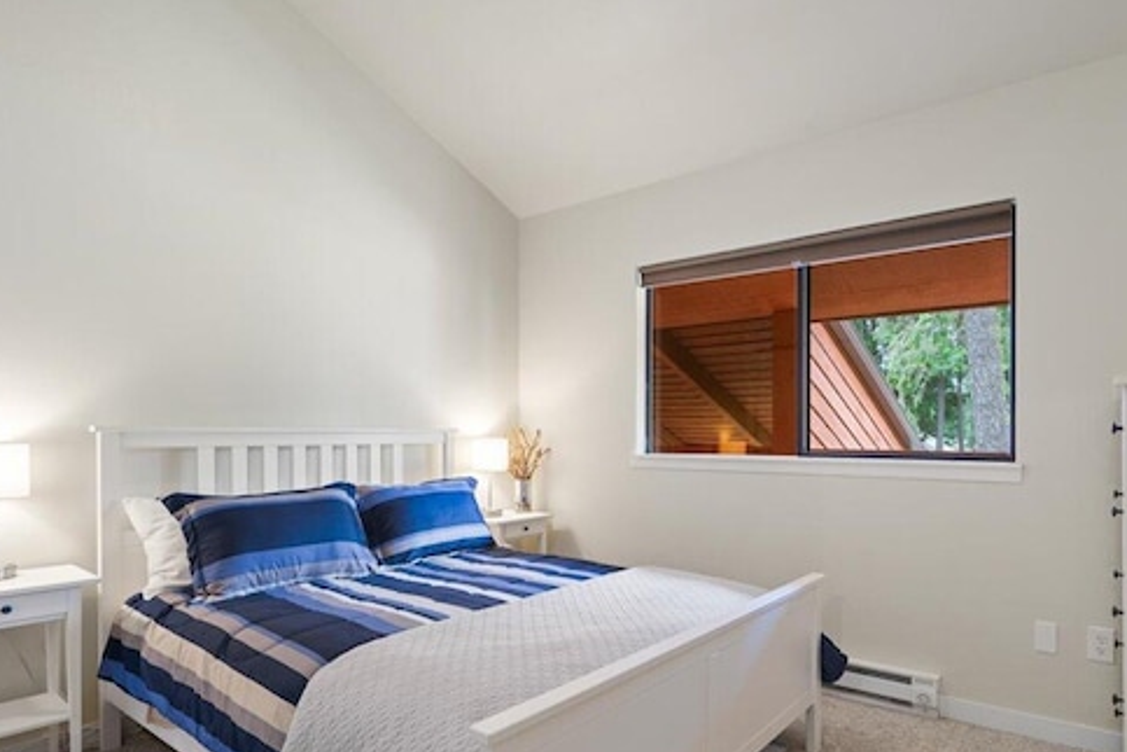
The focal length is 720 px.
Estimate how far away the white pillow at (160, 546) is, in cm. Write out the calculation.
Opposite edges: (148, 497), (169, 588)
Actual size ≈ 33.6 cm
Size in the image = √((169 − 148)² + (588 − 497)²) = 93 px
Depth = focal length × actual size / size in the image = 720 × 33.6 / 93 = 260.1 cm
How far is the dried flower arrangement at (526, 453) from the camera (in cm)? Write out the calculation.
Opposite edges: (522, 426), (522, 480)
Actual size ≈ 31.6 cm
Size in the image = 480 − 426 = 54 px
Depth = focal length × actual size / size in the image = 720 × 31.6 / 54 = 421.3 cm
